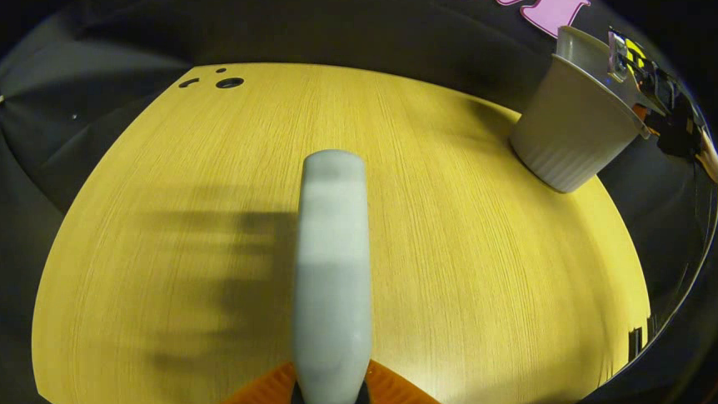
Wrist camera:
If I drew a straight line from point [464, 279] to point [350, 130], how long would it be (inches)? Roughly 10.0 in.
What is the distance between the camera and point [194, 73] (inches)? Somewhere near 17.4 in.
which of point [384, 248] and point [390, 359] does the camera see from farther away Point [384, 248], by depth.
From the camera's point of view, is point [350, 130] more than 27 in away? no
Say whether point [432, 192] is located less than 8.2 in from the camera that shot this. no
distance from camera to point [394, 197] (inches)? 11.3 in.
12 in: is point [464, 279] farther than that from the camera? no
